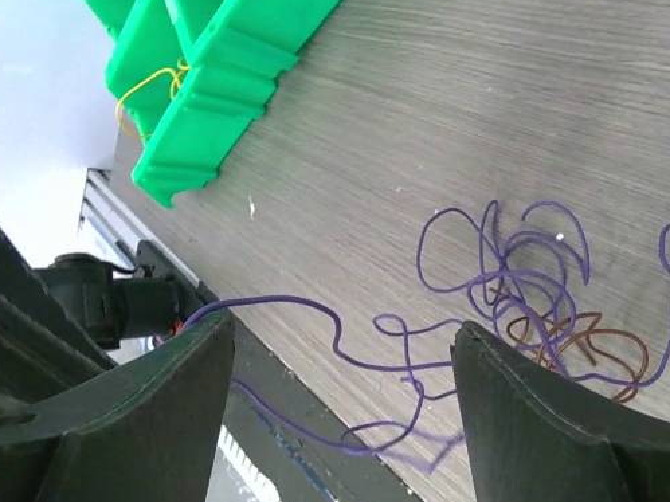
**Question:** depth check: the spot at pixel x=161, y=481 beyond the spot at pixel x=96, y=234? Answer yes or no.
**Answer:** no

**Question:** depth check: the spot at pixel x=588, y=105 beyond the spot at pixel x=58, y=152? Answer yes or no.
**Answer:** no

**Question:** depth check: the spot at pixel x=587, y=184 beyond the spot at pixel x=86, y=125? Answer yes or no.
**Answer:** no

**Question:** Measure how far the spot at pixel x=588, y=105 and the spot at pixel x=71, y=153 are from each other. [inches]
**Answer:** 26.9

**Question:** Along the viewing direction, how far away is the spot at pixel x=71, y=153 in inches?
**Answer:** 28.9

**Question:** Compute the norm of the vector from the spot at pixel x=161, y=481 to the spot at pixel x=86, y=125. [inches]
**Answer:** 29.0

